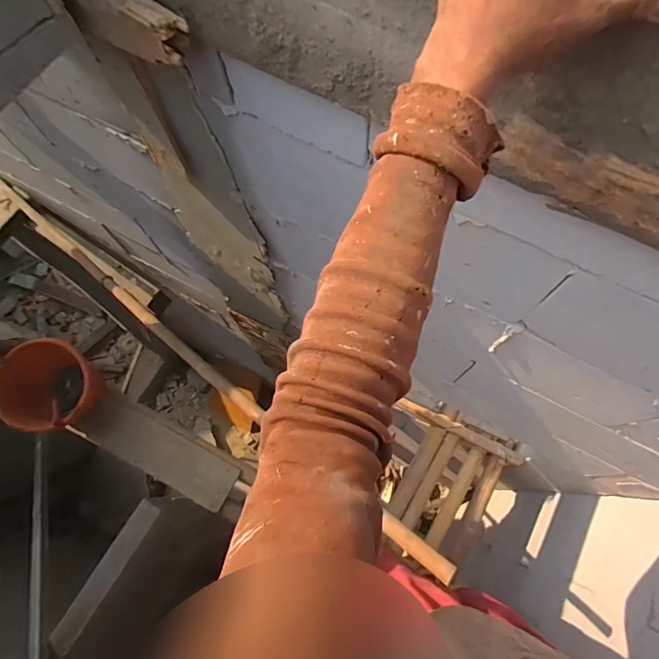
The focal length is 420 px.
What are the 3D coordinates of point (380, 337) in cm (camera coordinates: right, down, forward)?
(3.1, 0.6, 25.0)

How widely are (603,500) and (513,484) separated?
0.685m

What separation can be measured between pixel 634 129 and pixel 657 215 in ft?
0.298

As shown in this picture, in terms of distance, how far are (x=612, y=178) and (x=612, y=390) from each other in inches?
18.58

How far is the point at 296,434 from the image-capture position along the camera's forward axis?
0.238 m

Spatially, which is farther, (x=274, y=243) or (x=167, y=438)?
(x=167, y=438)

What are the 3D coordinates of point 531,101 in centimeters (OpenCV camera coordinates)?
(16.2, -18.0, 34.0)

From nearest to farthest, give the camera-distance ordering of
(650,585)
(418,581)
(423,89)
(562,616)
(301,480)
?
(301,480) → (423,89) → (418,581) → (650,585) → (562,616)

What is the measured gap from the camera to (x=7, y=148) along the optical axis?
1.299 metres

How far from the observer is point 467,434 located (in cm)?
134.8

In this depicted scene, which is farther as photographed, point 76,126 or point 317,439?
point 76,126

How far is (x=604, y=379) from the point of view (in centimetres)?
66.9

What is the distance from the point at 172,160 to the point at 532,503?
75.48 inches

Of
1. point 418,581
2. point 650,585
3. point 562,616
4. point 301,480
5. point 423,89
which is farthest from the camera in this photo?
point 562,616

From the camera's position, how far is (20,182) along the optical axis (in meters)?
1.608

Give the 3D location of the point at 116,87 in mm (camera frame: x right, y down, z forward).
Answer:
(-308, -350, 662)

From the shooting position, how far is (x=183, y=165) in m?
0.768

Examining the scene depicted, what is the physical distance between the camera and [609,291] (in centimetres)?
49.5

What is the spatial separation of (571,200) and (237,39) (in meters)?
0.370

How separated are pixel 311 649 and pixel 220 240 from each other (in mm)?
970

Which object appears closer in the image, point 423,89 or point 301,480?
point 301,480

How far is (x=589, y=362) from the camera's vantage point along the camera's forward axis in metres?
0.651

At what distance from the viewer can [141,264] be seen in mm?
1696
